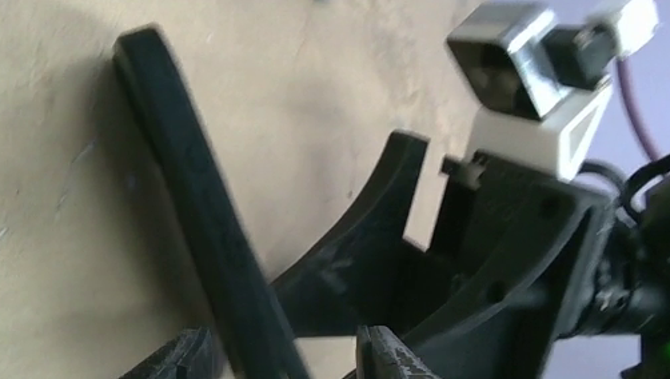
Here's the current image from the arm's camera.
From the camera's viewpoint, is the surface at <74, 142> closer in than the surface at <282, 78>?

Yes

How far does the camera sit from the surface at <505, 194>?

0.228 m

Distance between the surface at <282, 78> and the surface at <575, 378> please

0.635 m

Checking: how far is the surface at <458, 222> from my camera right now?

0.265 m

